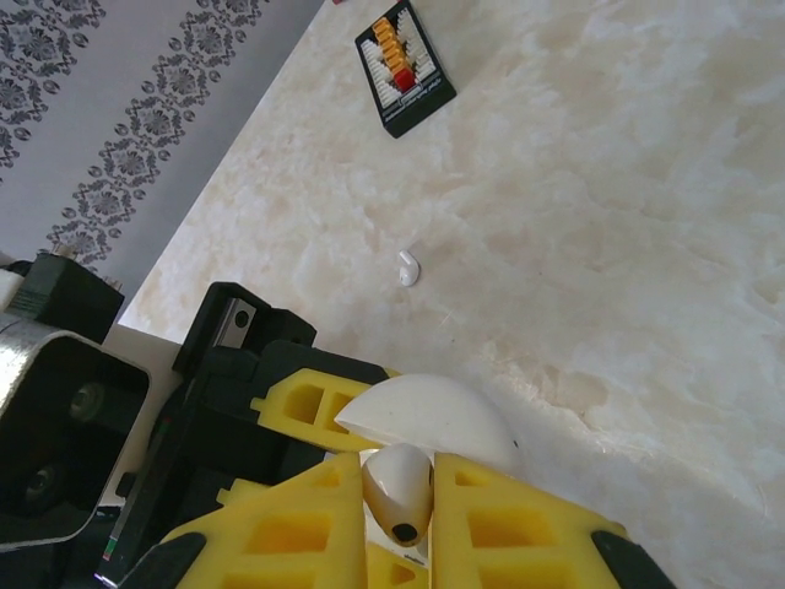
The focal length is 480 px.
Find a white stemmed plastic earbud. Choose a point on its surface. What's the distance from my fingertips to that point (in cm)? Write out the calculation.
Where the fingertips would meet: at (396, 482), depth: about 9.3 cm
White stemmed plastic earbud: at (399, 473), depth: about 8.0 cm
Ahead = object depth - fingertip depth = 8.0 - 9.3 = -1.3 cm
Right of the fingertips: about 0.0 cm
Down from the fingertips: about -0.7 cm
Distance = sqrt(ahead^2 + right^2 + down^2) = sqrt((-1.3)^2 + 0.0^2 + (-0.7)^2) = 1.5 cm
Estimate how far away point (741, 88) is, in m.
0.283
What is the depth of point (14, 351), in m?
0.089
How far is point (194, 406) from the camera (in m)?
0.143
